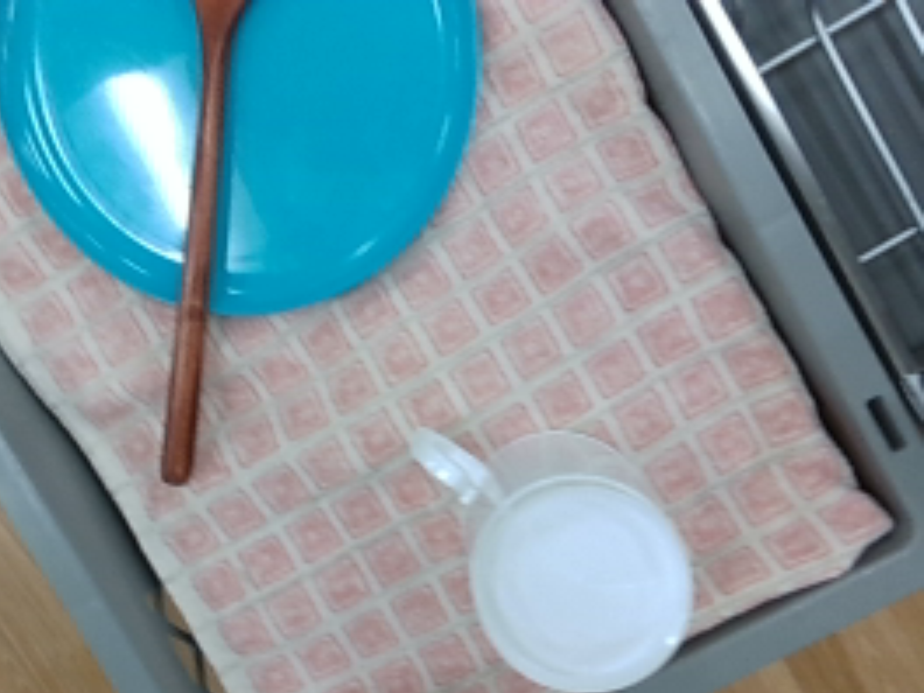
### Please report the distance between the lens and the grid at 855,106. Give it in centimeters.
The grid at 855,106 sits 43.2 centimeters from the camera.

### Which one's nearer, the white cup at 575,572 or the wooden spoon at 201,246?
Out of the white cup at 575,572 and the wooden spoon at 201,246, closest to the camera is the white cup.

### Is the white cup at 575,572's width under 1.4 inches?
No

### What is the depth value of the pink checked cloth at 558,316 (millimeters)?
Looking through the camera, the pink checked cloth at 558,316 is about 392 millimeters away.

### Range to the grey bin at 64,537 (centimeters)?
The camera is separated from the grey bin at 64,537 by 39.9 centimeters.

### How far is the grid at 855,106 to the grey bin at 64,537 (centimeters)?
As the crow flies, the grid at 855,106 to the grey bin at 64,537 is 35.3 centimeters.

